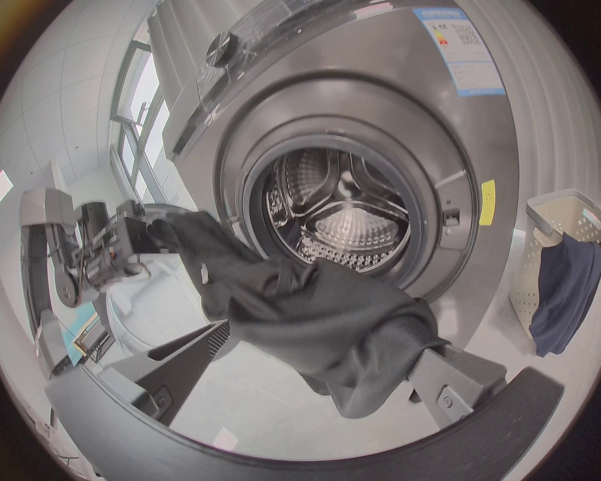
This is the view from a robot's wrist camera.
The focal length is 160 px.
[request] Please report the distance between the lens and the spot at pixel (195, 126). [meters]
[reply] I'd say 0.225 m.
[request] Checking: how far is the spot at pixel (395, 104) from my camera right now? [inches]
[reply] Depth: 4.7 in.
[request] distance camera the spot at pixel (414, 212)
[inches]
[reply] About 6.8 in from the camera.
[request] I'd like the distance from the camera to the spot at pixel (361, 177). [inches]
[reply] Somewhere near 17.0 in.
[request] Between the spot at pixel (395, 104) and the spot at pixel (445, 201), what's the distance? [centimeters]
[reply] I'd say 12.3 cm.
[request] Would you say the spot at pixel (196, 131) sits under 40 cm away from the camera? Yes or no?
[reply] Yes
